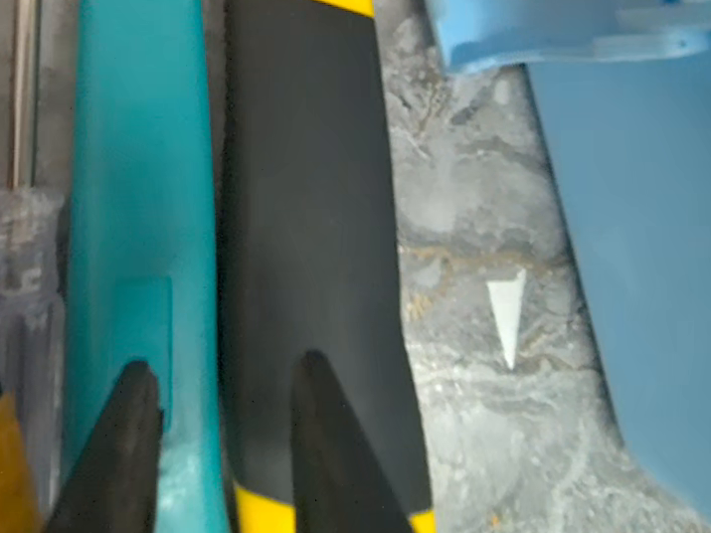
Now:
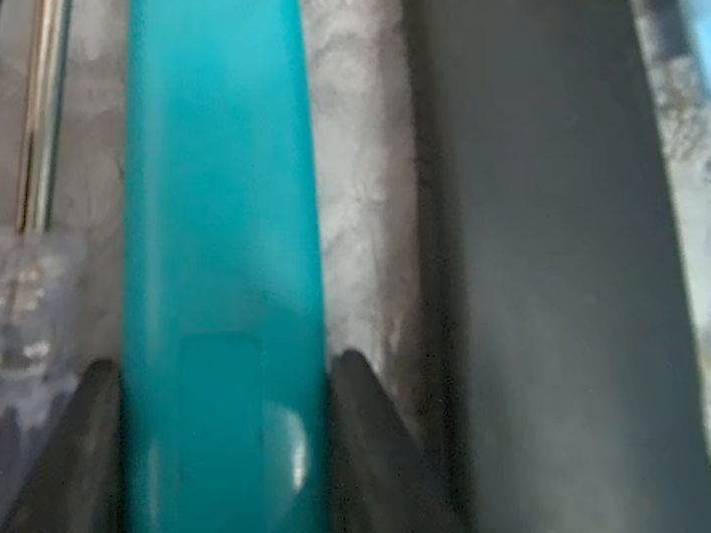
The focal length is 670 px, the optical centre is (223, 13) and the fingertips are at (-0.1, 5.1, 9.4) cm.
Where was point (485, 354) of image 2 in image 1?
[257, 259]
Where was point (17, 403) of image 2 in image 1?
[22, 311]
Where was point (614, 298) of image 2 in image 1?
[347, 220]
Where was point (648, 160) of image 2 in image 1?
[376, 124]
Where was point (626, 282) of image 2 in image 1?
[356, 209]
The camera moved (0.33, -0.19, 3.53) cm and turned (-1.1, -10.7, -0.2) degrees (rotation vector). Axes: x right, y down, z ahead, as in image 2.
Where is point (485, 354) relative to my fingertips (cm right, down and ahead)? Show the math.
Same point in image 1: (257, 259)
Lens distortion: small
With the camera's turn undone = (257, 259) rotated by (1.1, 10.7, 0.2) degrees = (384, 251)
Parallax in y = 251 − 354 = -103 px
Pixels from centre = 251 − 13 = 238 px
Depth = (focal length × move down − pixels from centre × move ahead) / parallax = (670 × (-0.19) − 238 × 3.53) / (-103) = (-127.3 − 840.14) / (-103) = -967.44 / (-103) = 9.4 cm
Right of the camera ≈ 3.7 cm
Down from the camera ≈ 4.5 cm
Offset = (right, down, depth) − fingertips = (3.7, 4.5, 9.4) − (-0.1, 5.1, 9.4) = (3.8, -0.6, 0.0) cm
If I closed now, would that point be between the fingertips? maybe
